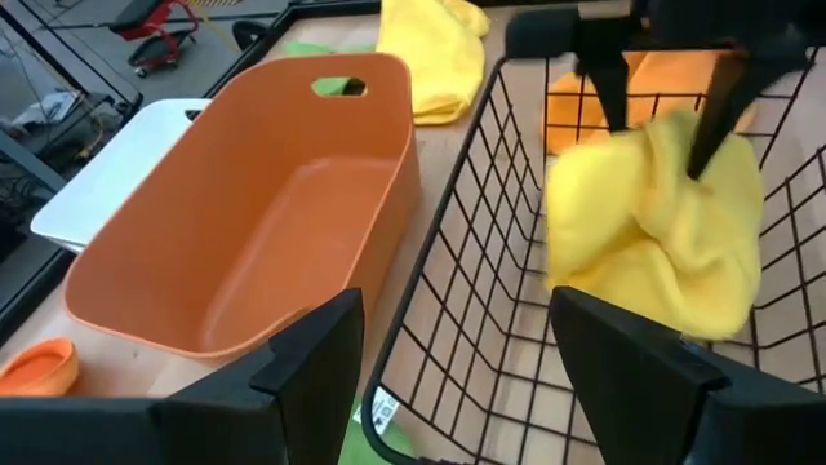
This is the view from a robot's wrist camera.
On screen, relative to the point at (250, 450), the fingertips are higher.
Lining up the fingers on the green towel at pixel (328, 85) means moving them 100 mm left and 56 mm up.
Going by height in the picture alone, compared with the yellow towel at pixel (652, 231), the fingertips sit lower.
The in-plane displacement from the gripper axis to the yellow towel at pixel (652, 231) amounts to 123 mm right and 22 mm down.
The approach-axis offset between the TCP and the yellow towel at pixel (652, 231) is 127 mm.
